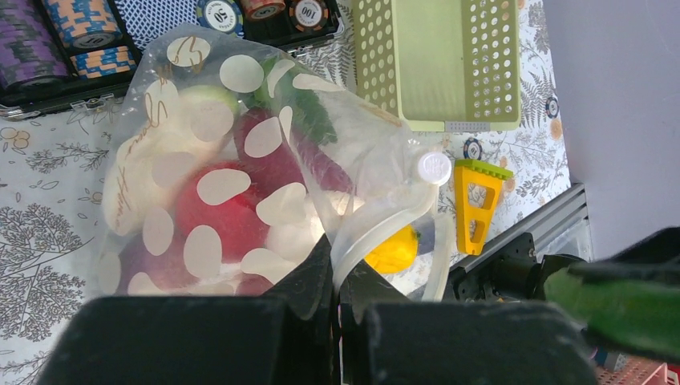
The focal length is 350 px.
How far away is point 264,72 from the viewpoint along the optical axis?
21.6cm

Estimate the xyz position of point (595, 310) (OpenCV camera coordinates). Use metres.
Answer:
(0.118, 0.053, 0.158)

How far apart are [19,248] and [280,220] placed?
0.754ft

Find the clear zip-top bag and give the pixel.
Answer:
[241,184]

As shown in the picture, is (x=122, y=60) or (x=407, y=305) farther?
(x=122, y=60)

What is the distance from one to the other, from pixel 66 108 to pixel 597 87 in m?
0.77

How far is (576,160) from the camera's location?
0.69 m

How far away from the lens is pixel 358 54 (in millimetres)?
401

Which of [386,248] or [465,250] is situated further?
[465,250]

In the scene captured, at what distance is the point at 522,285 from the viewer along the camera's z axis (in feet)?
1.62

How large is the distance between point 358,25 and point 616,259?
339 mm

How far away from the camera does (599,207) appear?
0.70 meters

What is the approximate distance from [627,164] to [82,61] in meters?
0.81

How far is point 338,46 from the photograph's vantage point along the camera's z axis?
1.309 ft

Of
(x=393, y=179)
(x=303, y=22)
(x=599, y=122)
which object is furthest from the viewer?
(x=599, y=122)

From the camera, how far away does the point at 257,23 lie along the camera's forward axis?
33.3 centimetres

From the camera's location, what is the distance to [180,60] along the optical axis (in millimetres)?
242

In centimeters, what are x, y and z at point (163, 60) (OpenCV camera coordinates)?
(-12.9, -9.8, 24.6)
